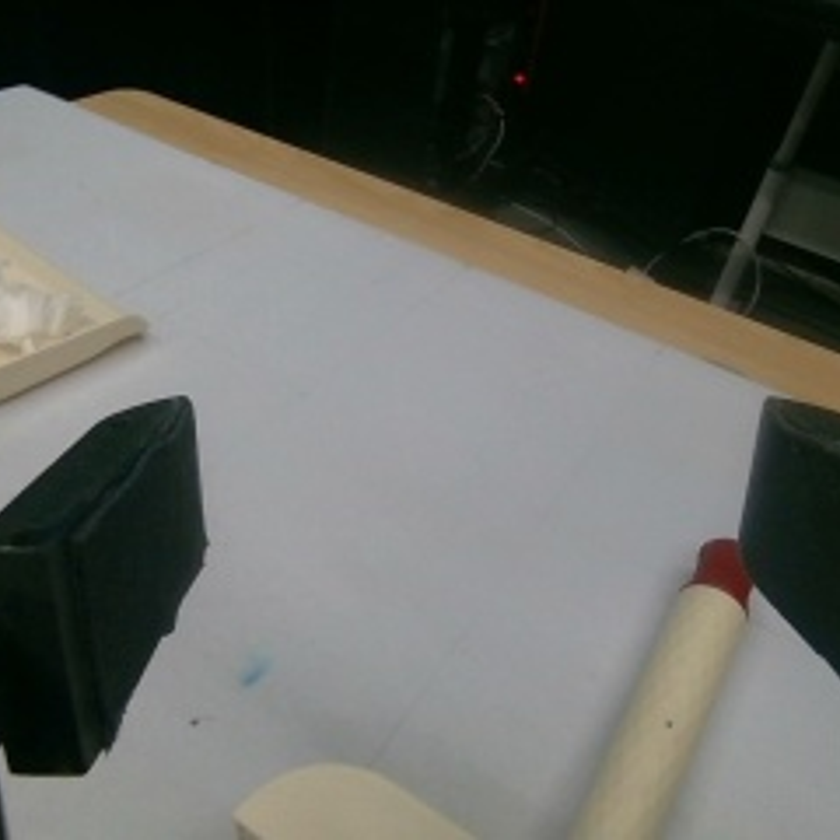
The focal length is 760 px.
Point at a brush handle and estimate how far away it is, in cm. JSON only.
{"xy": [652, 743], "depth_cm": 20.9}
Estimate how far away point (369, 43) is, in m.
1.588
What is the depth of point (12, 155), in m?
0.486
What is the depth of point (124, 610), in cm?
7.5
